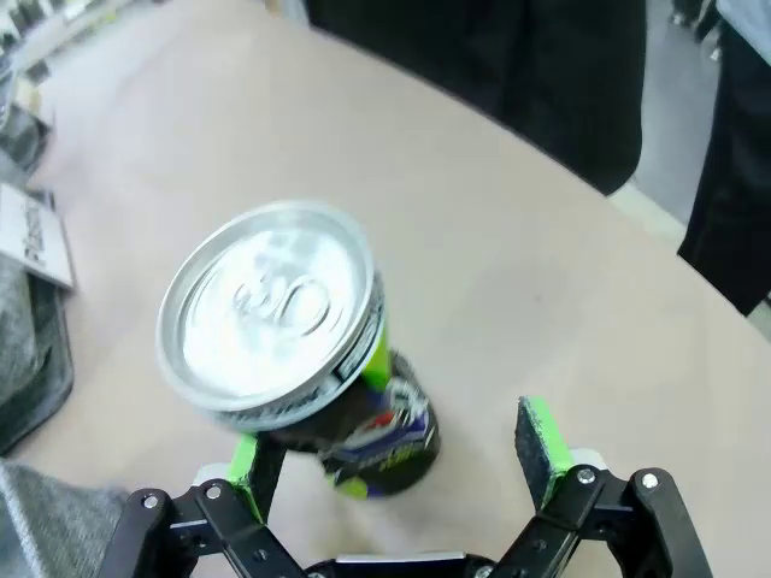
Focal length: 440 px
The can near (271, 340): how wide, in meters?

0.047m

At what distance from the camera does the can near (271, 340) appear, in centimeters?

9.1cm

